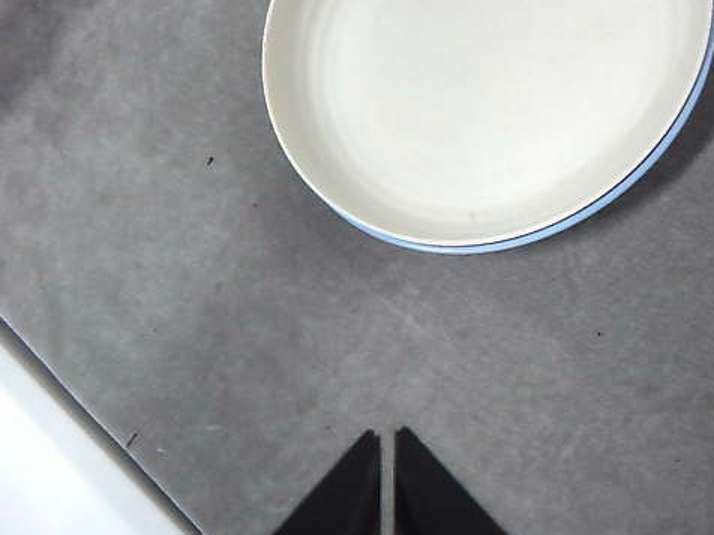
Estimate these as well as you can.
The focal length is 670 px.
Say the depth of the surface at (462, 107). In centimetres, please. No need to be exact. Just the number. 33
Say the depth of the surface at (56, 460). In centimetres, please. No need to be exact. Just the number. 38
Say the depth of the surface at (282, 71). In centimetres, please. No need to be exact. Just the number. 36
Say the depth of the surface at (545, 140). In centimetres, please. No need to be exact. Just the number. 31
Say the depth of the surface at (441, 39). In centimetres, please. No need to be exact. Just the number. 34
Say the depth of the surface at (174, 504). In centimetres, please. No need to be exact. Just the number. 35
